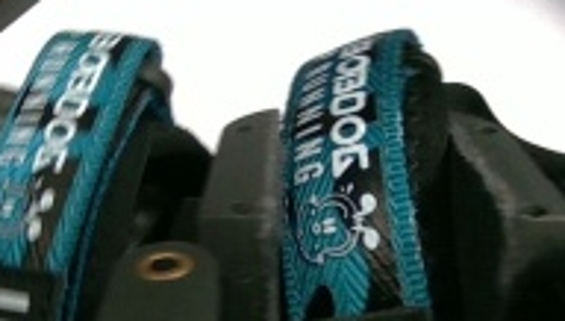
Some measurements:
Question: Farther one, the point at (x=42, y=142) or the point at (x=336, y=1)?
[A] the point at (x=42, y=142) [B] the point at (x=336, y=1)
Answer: B

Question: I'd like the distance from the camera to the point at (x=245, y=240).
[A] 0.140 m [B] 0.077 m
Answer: B

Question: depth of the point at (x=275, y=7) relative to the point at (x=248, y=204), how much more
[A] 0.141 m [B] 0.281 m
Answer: A

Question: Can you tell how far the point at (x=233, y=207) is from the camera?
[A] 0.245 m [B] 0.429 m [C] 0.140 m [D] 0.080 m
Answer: D

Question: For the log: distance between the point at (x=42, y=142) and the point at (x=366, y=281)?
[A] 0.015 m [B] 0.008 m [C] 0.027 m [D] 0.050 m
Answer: D

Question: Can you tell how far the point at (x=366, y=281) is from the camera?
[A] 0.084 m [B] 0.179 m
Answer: A

